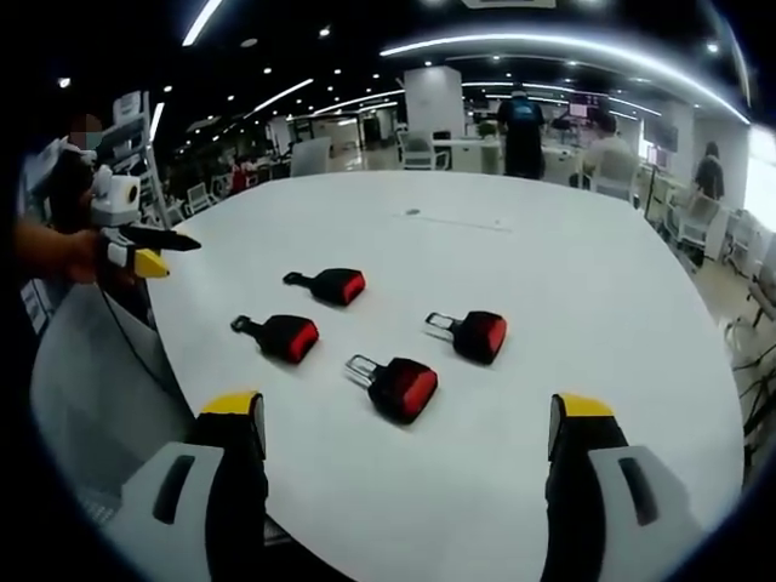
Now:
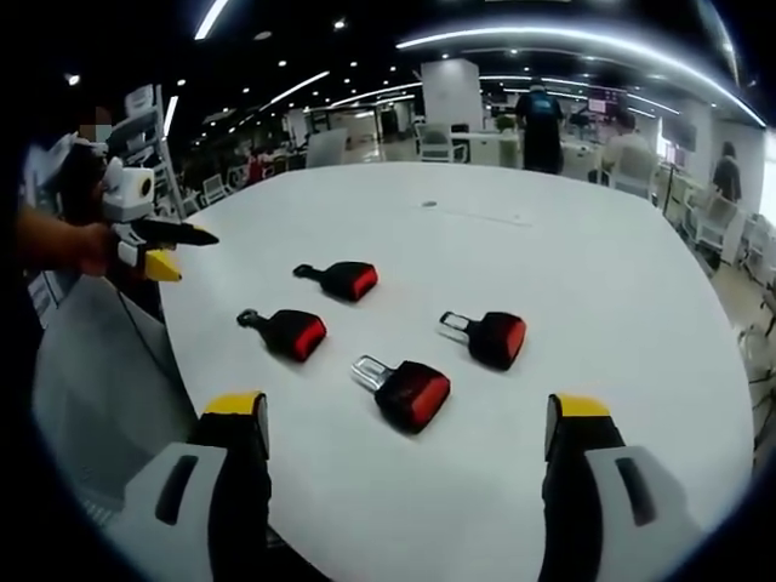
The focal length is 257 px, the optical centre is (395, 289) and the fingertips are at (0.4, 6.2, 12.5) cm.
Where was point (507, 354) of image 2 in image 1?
[489, 349]
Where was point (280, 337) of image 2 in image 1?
[274, 341]
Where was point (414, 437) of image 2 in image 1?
[406, 427]
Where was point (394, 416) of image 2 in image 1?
[387, 409]
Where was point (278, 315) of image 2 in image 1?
[271, 321]
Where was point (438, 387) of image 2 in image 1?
[427, 381]
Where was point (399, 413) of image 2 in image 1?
[391, 406]
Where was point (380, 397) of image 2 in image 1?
[373, 392]
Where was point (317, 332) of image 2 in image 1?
[310, 335]
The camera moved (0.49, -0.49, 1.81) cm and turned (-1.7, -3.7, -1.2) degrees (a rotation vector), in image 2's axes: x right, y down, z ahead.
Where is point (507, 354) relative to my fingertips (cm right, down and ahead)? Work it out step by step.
In image 1: (489, 349)
Lens distortion: small
Without the rotation = (489, 349) rotated by (1.7, 3.7, 1.2) degrees = (506, 345)
Shift in y = 345 − 354 = -9 px, too small to triangulate
Depth ≈ 21.5 cm
Right of the camera ≈ 10.3 cm
Down from the camera ≈ 6.0 cm
From the fingertips = (right, down, depth) − fingertips = (10.3, 6.0, 21.5) − (0.4, 6.2, 12.5) = (9.9, -0.2, 9.0) cm
Would the fingertips close on that exact spot? no
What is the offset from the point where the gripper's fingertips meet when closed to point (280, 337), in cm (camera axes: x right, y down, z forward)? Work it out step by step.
In image 1: (274, 341)
Lens distortion: too large to triangulate
Depth ≈ 25.2 cm
Right of the camera ≈ -12.2 cm
Down from the camera ≈ 5.2 cm
From the fingertips = (right, down, depth) − fingertips = (-12.2, 5.2, 25.2) − (0.4, 6.2, 12.5) = (-12.6, -1.0, 12.7) cm
Would the fingertips close on that exact spot? no
